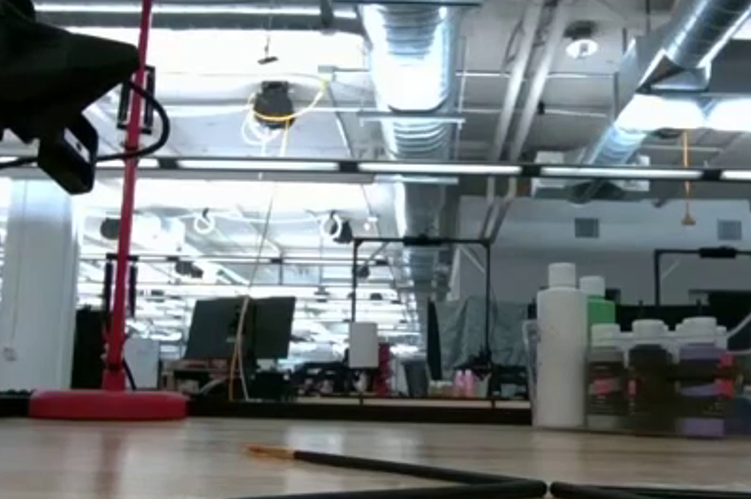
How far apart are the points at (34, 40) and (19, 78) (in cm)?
3.1
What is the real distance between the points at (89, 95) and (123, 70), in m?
0.026
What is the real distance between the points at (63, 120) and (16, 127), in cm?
3.3
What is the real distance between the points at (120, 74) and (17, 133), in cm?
7.8
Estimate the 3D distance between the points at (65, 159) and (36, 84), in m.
0.101
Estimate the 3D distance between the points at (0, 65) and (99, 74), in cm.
4.8
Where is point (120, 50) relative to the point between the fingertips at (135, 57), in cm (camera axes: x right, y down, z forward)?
-0.6, -0.2, -0.5
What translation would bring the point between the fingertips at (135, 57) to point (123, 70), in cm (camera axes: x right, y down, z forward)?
-0.6, 0.8, -0.1
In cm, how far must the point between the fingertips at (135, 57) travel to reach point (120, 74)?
1.3
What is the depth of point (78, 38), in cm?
35.4
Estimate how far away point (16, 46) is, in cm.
35.1
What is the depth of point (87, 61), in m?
0.350
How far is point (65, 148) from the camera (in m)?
0.427
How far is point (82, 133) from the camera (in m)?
0.453
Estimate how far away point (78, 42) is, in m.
0.353
